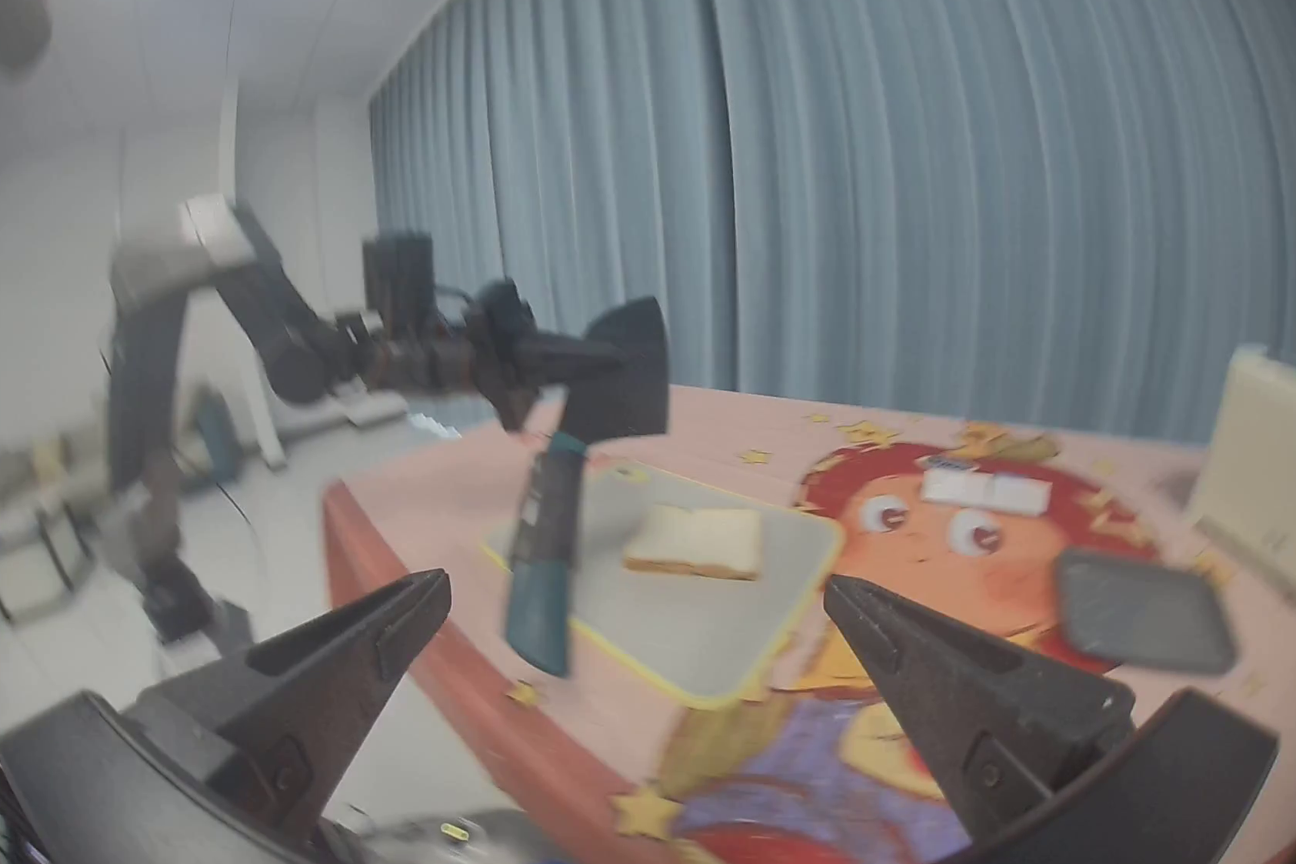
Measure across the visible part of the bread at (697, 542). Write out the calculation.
True size ≈ 10.0 cm
Opposite edges: (630, 539), (762, 545)
Size in pixels = √((762 - 630)² + (545 - 539)²) = 132 px
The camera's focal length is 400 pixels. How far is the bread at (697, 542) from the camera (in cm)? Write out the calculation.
Depth = focal length · true size / size in pixels = 400 · 10.0 / 132 = 30.3 cm
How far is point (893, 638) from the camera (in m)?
0.066
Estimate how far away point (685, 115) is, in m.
1.100
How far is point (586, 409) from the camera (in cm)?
26.5
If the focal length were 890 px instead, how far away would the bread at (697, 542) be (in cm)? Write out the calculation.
Depth = focal length · true size / size in pixels = 890 · 10.0 / 132 = 67.4 cm
